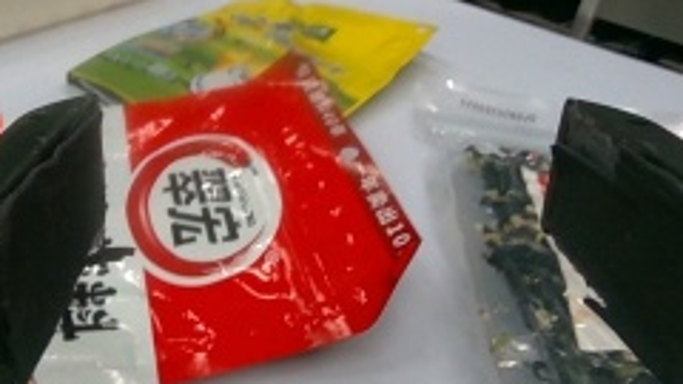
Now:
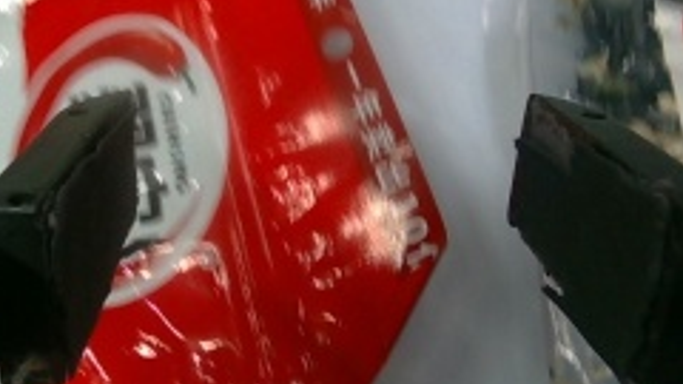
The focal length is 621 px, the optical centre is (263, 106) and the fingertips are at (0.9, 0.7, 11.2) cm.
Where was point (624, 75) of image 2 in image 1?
[508, 196]
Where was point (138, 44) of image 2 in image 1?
[215, 147]
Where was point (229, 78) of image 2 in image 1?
[279, 167]
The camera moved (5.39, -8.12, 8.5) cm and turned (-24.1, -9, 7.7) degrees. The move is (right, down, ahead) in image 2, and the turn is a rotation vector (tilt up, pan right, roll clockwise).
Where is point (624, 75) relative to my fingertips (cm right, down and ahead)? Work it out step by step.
Match in image 1: (508, 196)
Lens distortion: small
Corrected for the turn = (508, 196) rotated by (24.1, 9, -7.7) degrees = (636, -120)
Shift in y = -120 - 75 = -195 px
Pixels from centre = -120 - 106 = -226 px
Depth = (focal length * move down - pixels from centre * move ahead) / shift = (621 * (-8.12) - (-226) * 8.5) / (-195) = (-5042.52 - (-1921)) / (-195) = -3121.52 / (-195) = 16.0 cm
Right of the camera = (x - centre x) * depth / focal length = (624 - 263) * 16.0 / 621 = 9.3 cm
Down from the camera = (y - centre y) * depth / focal length = (75 - 106) * 16.0 / 621 = -0.8 cm
Offset = (right, down, depth) - fingertips = (9.3, -0.8, 16.0) - (0.9, 0.7, 11.2) = (8.4, -1.5, 4.8) cm
Between the fingers? no
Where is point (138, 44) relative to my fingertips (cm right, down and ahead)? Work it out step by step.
Match in image 1: (215, 147)
Lens distortion: small
Corrected for the turn = (215, 147) rotated by (24.1, 9, -7.7) degrees = (302, -124)
Shift in y = -124 - 44 = -168 px
Pixels from centre = -124 - 106 = -230 px
Depth = (focal length * move down - pixels from centre * move ahead) / shift = (621 * (-8.12) - (-230) * 8.5) / (-168) = (-5042.52 - (-1955)) / (-168) = -3087.52 / (-168) = 18.4 cm
Right of the camera = (x - centre x) * depth / focal length = (138 - 263) * 18.4 / 621 = -3.7 cm
Down from the camera = (y - centre y) * depth / focal length = (44 - 106) * 18.4 / 621 = -1.8 cm
Offset = (right, down, depth) - fingertips = (-3.7, -1.8, 18.4) - (0.9, 0.7, 11.2) = (-4.6, -2.5, 7.2) cm
Between the fingers? no
